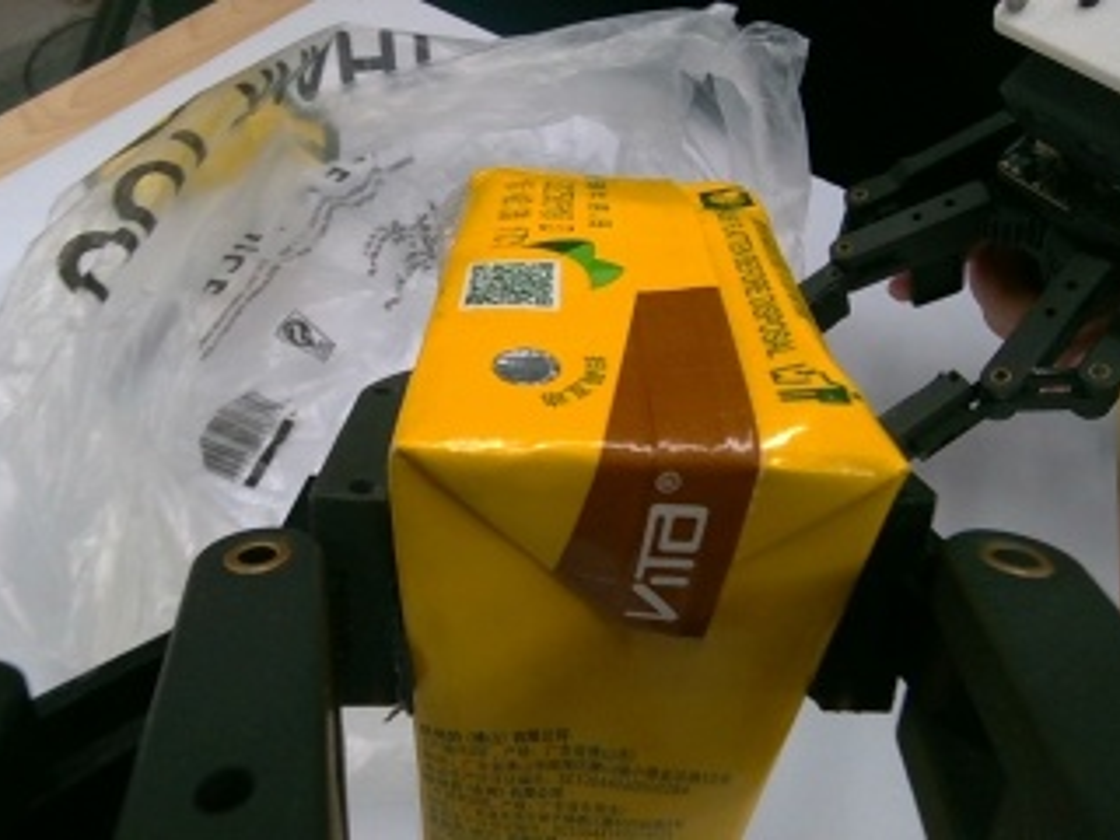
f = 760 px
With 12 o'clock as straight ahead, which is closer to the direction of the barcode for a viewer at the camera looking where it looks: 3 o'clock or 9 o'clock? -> 9 o'clock
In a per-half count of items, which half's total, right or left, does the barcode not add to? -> Right
